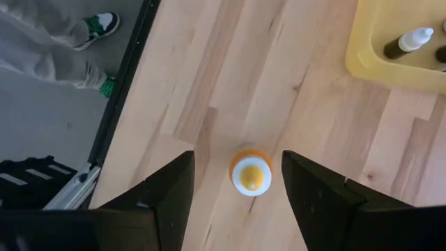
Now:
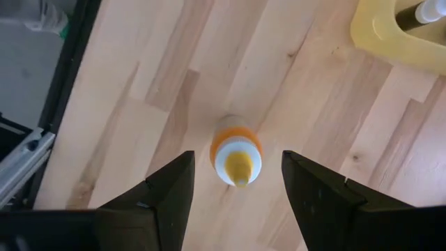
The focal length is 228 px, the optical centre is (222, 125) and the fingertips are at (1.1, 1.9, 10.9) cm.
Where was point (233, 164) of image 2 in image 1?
[246, 176]
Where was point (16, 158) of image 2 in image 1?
[70, 189]
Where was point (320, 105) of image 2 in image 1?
[327, 129]
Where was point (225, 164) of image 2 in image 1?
[240, 179]
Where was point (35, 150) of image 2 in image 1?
[85, 182]
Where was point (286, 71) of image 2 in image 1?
[292, 102]
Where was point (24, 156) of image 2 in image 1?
[76, 187]
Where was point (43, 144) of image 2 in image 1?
[91, 177]
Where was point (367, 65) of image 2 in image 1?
[366, 91]
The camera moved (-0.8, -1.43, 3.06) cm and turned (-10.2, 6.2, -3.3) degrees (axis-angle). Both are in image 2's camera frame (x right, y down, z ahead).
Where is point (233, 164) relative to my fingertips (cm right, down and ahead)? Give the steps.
Match in image 1: (246, 176)
Lens distortion: small
Corrected for the turn = (246, 176) rotated by (10.2, -6.2, 3.3) degrees = (219, 135)
Parallax in y = 135 - 164 = -29 px
Pixels from centre = 135 - 125 = 10 px
Depth = (focal length * move down - pixels from centre * move ahead) / parallax = (228 * (-1.43) - 10 * 3.06) / (-29) = (-326.04 - 30.6) / (-29) = -356.64 / (-29) = 12.3 cm
Right of the camera = (x - centre x) * depth / focal length = (233 - 222) * 12.3 / 228 = 0.6 cm
Down from the camera = (y - centre y) * depth / focal length = (164 - 125) * 12.3 / 228 = 2.1 cm
Offset = (right, down, depth) - fingertips = (0.6, 2.1, 12.3) - (1.1, 1.9, 10.9) = (-0.5, 0.2, 1.4) cm
Is that point where the fingertips would close? maybe
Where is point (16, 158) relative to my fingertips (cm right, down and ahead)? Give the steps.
Match in image 1: (70, 189)
Lens distortion: small
Corrected for the turn = (70, 189) rotated by (10.2, -6.2, 3.3) degrees = (35, 140)
Parallax in x = 35 - 16 = 19 px
Pixels from centre = 35 - 222 = -187 px
Depth = (focal length * move right - pixels from centre * move ahead) / parallax = (228 * (-0.8) - (-187) * 3.06) / 19 = (-182.4 - (-572.22)) / 19 = 389.82 / 19 = 20.5 cm
Right of the camera ≈ -18.8 cm
Down from the camera ≈ 3.0 cm
Offset = (right, down, depth) - fingertips = (-18.8, 3.0, 20.5) - (1.1, 1.9, 10.9) = (-19.9, 1.1, 9.6) cm
Is that point where the fingertips would close? no
